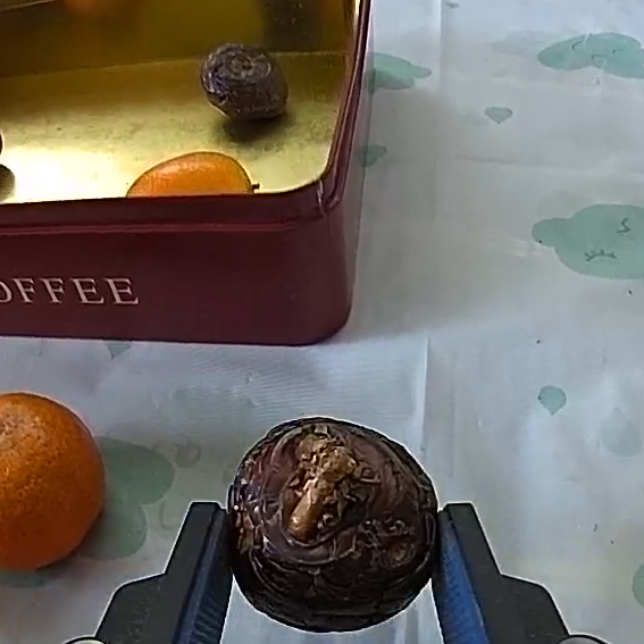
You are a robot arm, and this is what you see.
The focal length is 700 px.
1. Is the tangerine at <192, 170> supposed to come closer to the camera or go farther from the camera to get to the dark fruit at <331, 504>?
closer
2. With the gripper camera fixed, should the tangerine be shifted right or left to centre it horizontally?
right
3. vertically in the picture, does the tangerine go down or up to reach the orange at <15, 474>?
down
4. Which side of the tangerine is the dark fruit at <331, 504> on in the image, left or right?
right
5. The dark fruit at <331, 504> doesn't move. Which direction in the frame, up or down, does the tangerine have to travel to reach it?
down
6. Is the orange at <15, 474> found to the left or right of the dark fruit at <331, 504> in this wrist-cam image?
left
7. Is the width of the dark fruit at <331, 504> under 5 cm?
yes
